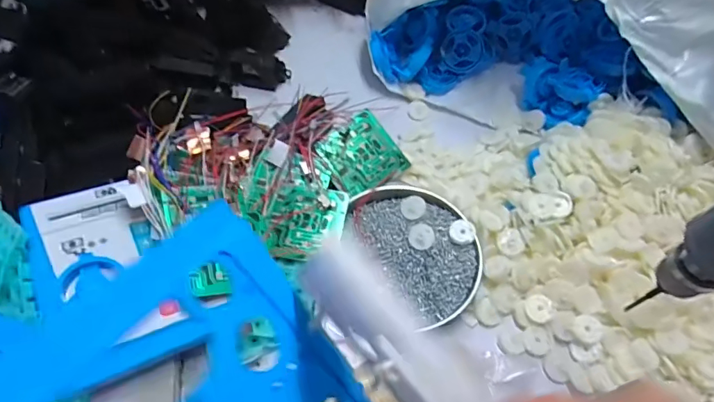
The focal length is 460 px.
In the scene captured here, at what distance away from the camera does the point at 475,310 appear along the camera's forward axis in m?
0.39

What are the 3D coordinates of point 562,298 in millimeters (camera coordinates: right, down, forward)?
(170, 80, 383)

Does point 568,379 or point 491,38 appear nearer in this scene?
point 568,379

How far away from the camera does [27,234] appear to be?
0.36 meters

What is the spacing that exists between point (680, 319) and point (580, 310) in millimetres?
74

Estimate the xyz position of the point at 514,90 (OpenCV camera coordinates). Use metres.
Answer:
(0.181, -0.128, 0.536)

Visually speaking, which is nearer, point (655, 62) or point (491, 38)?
point (655, 62)

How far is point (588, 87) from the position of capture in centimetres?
46.8

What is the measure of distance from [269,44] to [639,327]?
0.50 metres

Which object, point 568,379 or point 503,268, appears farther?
point 503,268

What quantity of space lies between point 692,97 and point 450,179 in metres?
0.23

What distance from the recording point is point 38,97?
475 millimetres

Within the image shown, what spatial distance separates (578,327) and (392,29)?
0.38 m

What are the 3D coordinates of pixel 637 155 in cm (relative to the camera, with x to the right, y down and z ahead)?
(25.7, -4.2, 42.6)

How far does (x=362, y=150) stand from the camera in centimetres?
45.3

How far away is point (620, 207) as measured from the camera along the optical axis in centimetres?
40.8

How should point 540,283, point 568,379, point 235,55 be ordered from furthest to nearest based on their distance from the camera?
1. point 235,55
2. point 540,283
3. point 568,379

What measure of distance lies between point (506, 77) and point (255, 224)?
1.122ft

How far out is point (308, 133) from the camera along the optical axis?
0.44m

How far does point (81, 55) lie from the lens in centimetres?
50.1

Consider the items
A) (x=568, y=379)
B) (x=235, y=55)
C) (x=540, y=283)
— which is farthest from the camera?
(x=235, y=55)

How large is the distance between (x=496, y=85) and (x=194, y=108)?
341 millimetres

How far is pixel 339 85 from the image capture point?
555 millimetres
